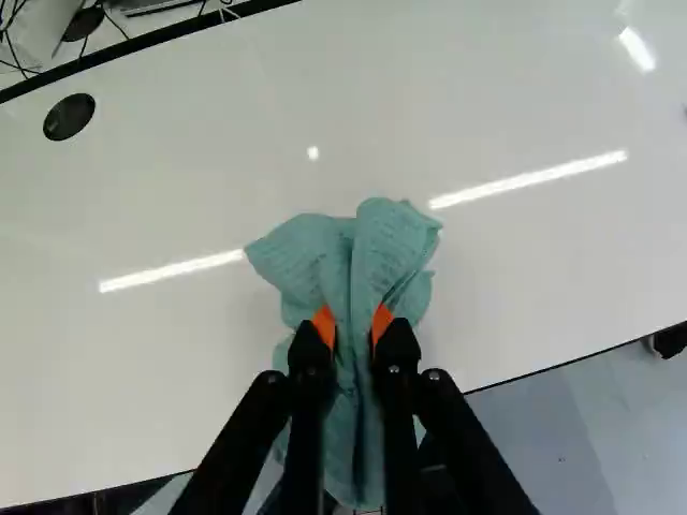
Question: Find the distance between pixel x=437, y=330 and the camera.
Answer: 24.9 cm

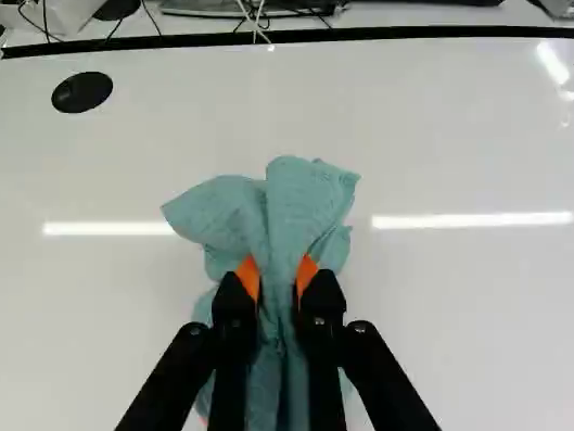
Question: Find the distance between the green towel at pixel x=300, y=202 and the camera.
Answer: 15.2 cm

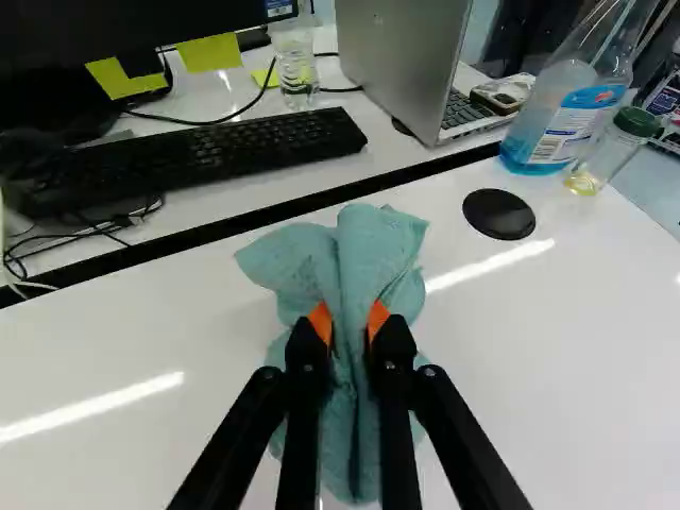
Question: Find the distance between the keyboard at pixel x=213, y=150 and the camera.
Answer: 34.0 cm

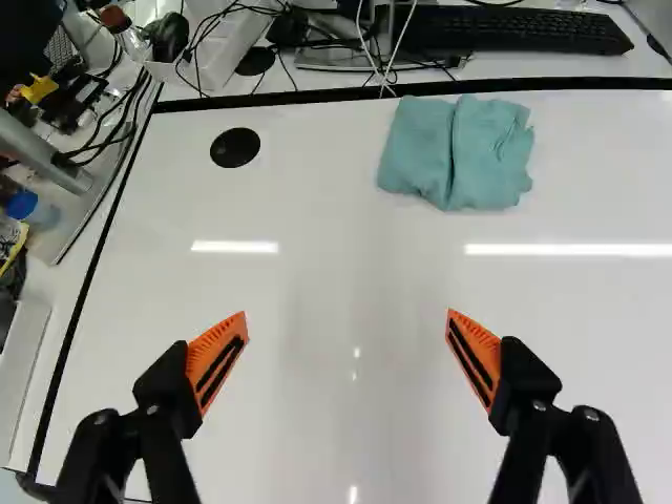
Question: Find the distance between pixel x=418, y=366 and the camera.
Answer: 29.3 cm

